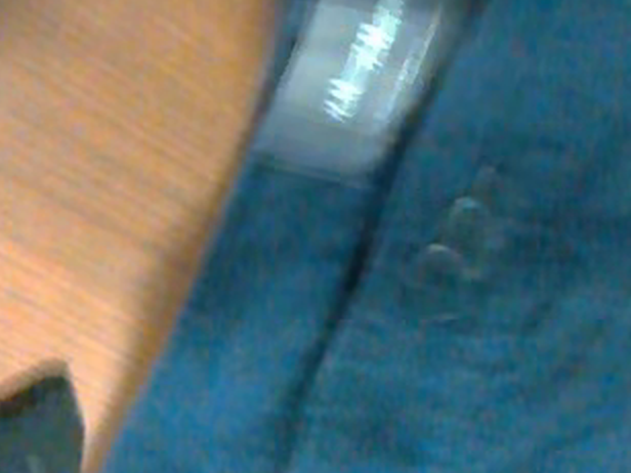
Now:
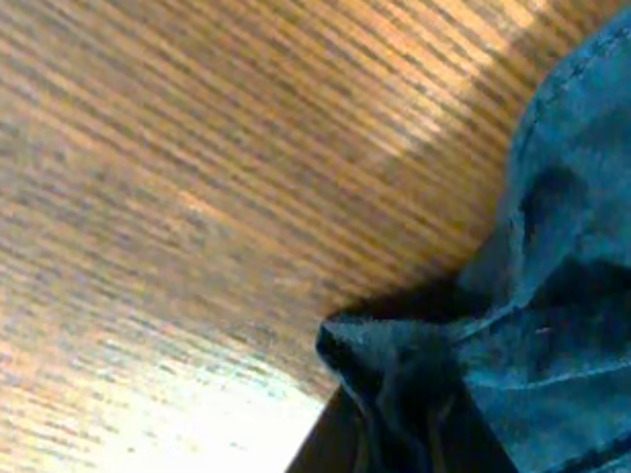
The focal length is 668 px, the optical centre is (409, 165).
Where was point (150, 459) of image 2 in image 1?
out of view
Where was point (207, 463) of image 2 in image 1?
out of view
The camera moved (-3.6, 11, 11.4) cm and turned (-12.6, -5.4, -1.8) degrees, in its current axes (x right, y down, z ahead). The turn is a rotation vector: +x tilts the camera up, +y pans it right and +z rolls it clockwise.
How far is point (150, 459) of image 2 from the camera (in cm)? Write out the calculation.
In image 1: out of view, so can't triangulate
Depth ~ 9.4 cm
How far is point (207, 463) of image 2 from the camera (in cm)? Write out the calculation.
In image 1: out of view, so can't triangulate
Depth ~ 9.6 cm
